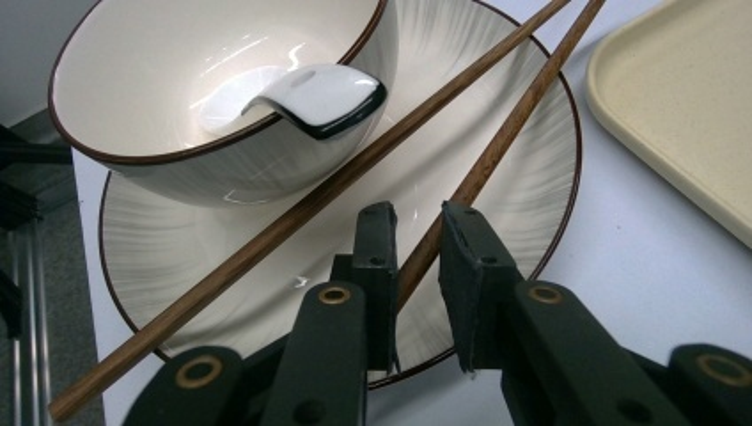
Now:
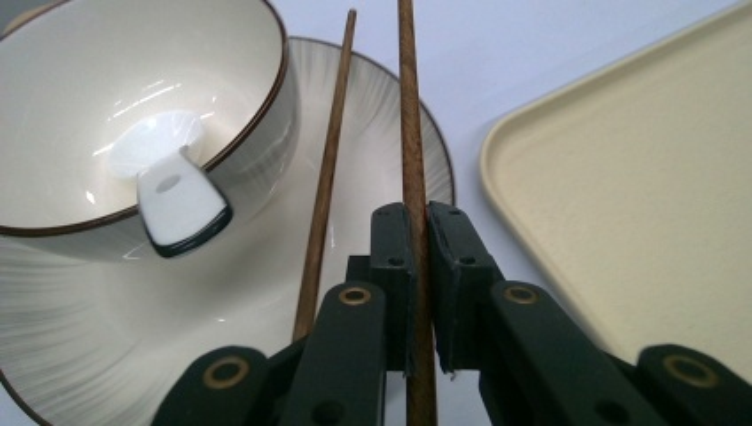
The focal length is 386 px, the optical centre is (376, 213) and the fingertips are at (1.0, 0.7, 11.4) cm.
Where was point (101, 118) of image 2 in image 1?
[195, 73]
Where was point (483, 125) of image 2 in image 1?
[584, 49]
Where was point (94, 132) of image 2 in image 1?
[189, 86]
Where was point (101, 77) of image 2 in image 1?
[194, 31]
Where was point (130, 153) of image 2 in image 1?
[220, 108]
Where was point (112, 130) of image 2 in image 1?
[204, 86]
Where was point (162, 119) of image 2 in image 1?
[250, 76]
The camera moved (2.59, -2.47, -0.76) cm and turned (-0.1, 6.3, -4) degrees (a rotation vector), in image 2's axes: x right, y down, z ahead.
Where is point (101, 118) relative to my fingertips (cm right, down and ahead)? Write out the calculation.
Same point in image 1: (195, 73)
Lens distortion: small
Corrected for the turn = (195, 73) rotated by (0.1, -6.3, 4) degrees = (151, 49)
Parallax in y = 49 − 118 = -69 px
Pixels from centre = 49 − 213 = -164 px
Depth = (focal length × move down − pixels from centre × move ahead) ÷ parallax = (386 × (-2.47) − (-164) × (-0.76)) ÷ (-69) = (-953.42 − 124.64) ÷ (-69) = -1078.06 ÷ (-69) = 15.6 cm
Right of the camera = (x − centre x) × depth ÷ focal length = (101 − 376) × 15.6 ÷ 386 = -11.1 cm
Down from the camera = (y − centre y) × depth ÷ focal length = (118 − 213) × 15.6 ÷ 386 = -3.8 cm
From the fingertips = (right, down, depth) − fingertips = (-11.1, -3.8, 15.6) − (1.0, 0.7, 11.4) = (-12.1, -4.5, 4.2) cm
Between the fingers? no
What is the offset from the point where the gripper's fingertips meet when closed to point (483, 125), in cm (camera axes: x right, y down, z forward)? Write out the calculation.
Same point in image 1: (584, 49)
Lens distortion: small
Corrected for the turn = (584, 49) rotated by (0.1, -6.3, 4) degrees = (542, 69)
Parallax in x = 542 − 483 = 59 px
Pixels from centre = 542 − 376 = 166 px
Depth = (focal length × move right − pixels from centre × move ahead) ÷ parallax = (386 × 2.59 − 166 × (-0.76)) ÷ 59 = (999.74 − (-126.16)) ÷ 59 = 1125.9 ÷ 59 = 19.1 cm
Right of the camera = (x − centre x) × depth ÷ focal length = (483 − 376) × 19.1 ÷ 386 = 5.3 cm
Down from the camera = (y − centre y) × depth ÷ focal length = (125 − 213) × 19.1 ÷ 386 = -4.4 cm
From the fingertips = (right, down, depth) − fingertips = (5.3, -4.4, 19.1) − (1.0, 0.7, 11.4) = (4.3, -5.1, 7.7) cm
Between the fingers? no
